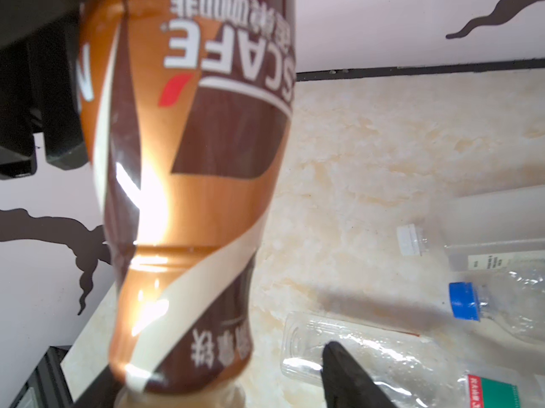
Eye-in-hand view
depth from camera for the point at <447, 387>
Measure in mm. Answer: 285 mm
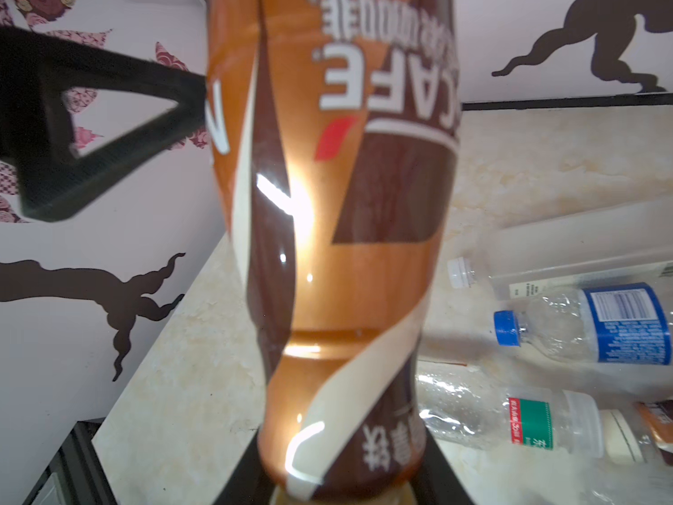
depth from camera for the point at <218, 464>
Measure in mm. Answer: 392 mm
